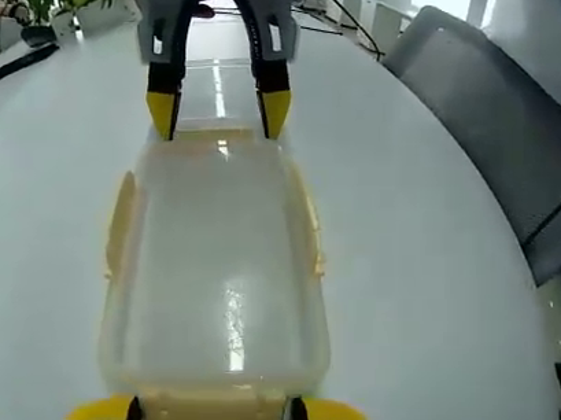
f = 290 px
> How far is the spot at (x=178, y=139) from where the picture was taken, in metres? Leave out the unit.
0.209
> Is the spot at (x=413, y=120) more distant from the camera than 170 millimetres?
Yes.
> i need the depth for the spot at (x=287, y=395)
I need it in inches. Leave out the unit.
4.4
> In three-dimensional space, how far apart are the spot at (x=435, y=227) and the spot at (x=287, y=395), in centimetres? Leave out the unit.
16.7
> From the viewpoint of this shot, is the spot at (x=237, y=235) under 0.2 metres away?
Yes.
